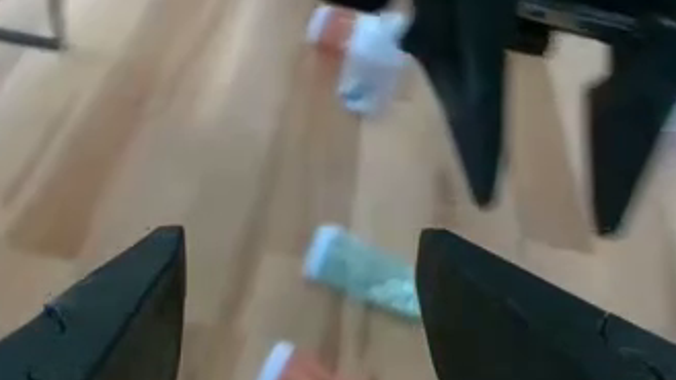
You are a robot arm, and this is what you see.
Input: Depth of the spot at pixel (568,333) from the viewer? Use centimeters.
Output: 7.5 centimeters
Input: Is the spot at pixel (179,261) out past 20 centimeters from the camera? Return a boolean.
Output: false
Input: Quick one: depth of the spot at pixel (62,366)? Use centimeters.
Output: 6.0 centimeters
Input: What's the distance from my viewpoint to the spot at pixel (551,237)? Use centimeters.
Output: 38.0 centimeters
